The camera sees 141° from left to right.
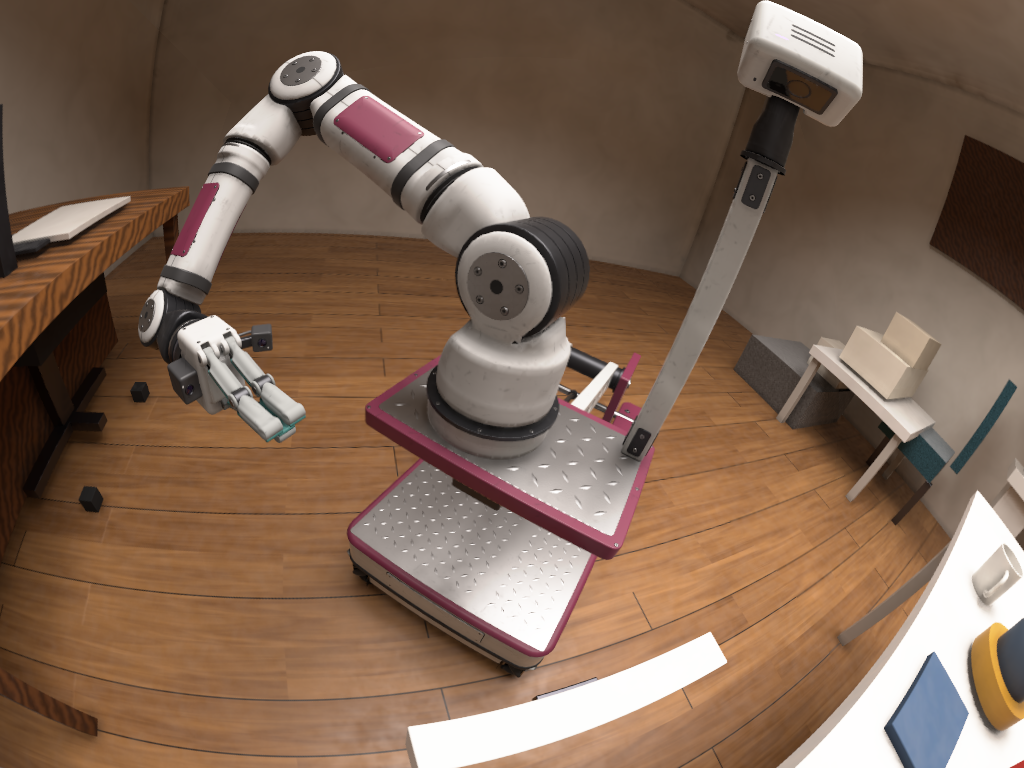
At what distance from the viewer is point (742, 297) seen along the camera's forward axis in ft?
11.91

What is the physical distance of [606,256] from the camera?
403.5 cm

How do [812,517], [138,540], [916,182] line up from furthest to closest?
[916,182] → [812,517] → [138,540]

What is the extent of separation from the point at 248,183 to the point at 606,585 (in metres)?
1.29

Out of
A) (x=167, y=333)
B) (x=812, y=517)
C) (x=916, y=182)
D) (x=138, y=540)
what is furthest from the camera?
(x=916, y=182)

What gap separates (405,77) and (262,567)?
323.4 cm

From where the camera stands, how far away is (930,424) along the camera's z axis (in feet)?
5.34

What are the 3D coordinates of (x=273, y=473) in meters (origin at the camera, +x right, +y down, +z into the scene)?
(-0.775, 0.291, 1.179)

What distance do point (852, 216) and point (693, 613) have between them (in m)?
3.31

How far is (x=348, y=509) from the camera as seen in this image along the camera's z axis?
1161 millimetres

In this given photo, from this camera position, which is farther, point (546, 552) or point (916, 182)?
point (916, 182)

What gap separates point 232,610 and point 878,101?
4826 mm

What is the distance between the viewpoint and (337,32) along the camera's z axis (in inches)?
82.33

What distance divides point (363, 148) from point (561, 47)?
3.40 metres

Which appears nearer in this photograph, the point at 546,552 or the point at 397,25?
the point at 546,552

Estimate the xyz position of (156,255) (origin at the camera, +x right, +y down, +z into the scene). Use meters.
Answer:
(-2.653, -0.959, 2.202)

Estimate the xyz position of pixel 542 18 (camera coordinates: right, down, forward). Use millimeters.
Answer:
(244, -2925, 2422)

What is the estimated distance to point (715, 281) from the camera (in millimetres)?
391

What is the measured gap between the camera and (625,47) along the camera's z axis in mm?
2710

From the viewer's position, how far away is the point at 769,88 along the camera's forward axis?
255 mm

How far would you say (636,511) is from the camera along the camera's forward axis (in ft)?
4.68

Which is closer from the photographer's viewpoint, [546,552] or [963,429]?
[546,552]

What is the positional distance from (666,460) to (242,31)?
12.948 feet
